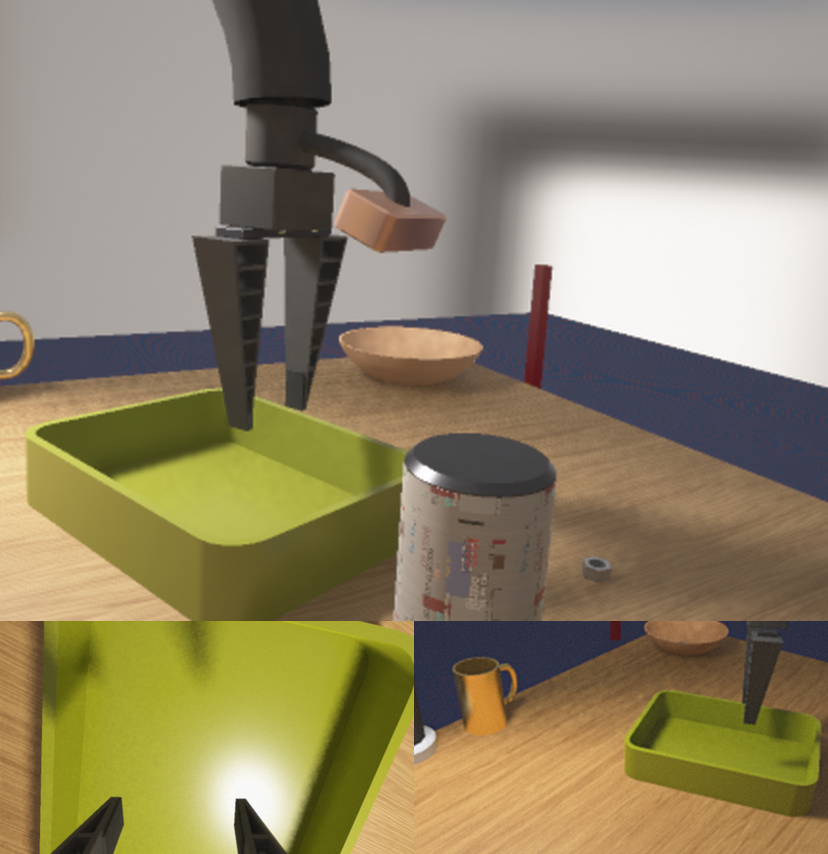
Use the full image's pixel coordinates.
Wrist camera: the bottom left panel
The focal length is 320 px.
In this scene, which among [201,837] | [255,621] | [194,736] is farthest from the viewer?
[201,837]

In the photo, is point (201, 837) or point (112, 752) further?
point (201, 837)

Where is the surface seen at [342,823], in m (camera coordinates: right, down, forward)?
(0.083, 0.053, 0.197)

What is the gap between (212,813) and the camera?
0.24 meters

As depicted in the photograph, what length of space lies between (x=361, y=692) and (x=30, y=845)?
0.857 ft

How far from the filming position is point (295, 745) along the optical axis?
8.58 inches

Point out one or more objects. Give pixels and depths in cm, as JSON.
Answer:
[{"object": "tray", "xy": [220, 729], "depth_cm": 21.2}]

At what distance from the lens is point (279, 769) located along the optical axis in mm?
224

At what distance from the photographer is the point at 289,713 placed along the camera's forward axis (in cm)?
20.9

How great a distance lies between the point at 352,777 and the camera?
0.640 feet

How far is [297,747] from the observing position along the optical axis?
219 mm

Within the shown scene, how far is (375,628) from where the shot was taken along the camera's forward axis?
14.6 cm

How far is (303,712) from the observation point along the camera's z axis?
209 millimetres

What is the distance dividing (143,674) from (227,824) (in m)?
0.12

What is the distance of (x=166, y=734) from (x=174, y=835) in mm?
80

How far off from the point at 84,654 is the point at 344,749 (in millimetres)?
171

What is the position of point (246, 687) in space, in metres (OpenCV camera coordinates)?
(0.025, -0.031, 0.203)

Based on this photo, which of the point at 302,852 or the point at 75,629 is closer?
the point at 75,629
